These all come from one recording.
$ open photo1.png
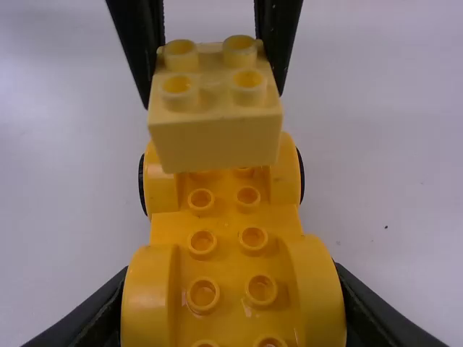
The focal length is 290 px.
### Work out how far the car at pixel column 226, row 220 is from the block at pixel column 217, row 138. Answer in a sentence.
The block at pixel column 217, row 138 lies at a distance from the car at pixel column 226, row 220 of about 36 millimeters.

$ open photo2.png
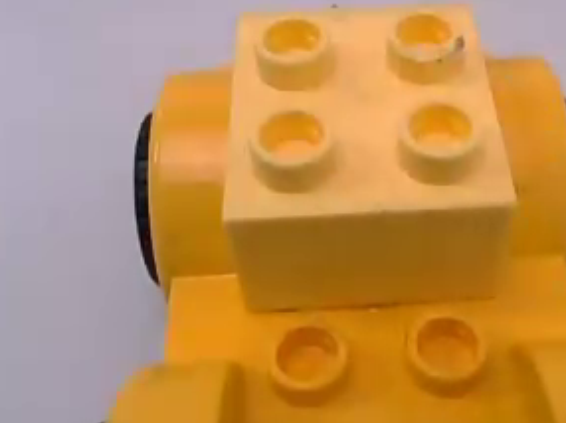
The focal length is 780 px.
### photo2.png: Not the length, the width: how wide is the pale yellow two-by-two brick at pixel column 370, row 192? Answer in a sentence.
The width of the pale yellow two-by-two brick at pixel column 370, row 192 is 31 millimeters.

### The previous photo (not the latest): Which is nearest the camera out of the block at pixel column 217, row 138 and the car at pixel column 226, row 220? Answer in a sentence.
In the comparison between the block at pixel column 217, row 138 and the car at pixel column 226, row 220, the closer to the camera is the block.

